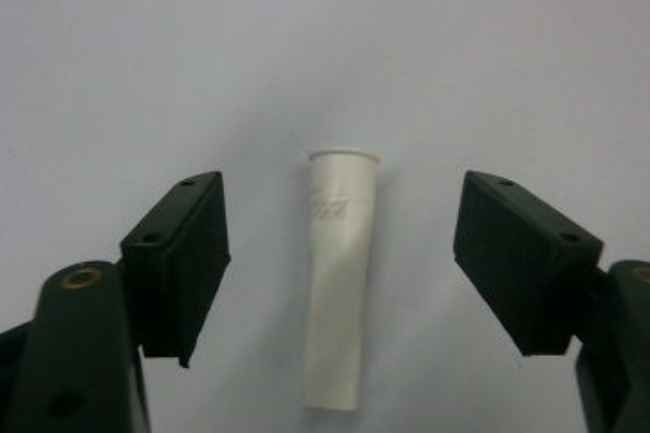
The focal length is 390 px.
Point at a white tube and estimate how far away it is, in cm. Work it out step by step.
Pixel: (343, 166)
Endpoints: (338, 408), (344, 149)
Apparent size = √((344 − 338)² + (408 − 149)²) = 259 px
True size ≈ 9.2 cm
Depth = focal length × true size ÷ apparent size = 390 × 9.2 ÷ 259 = 13.9 cm
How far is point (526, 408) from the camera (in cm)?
14.3
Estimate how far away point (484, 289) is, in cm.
9.5
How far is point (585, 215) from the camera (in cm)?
15.3
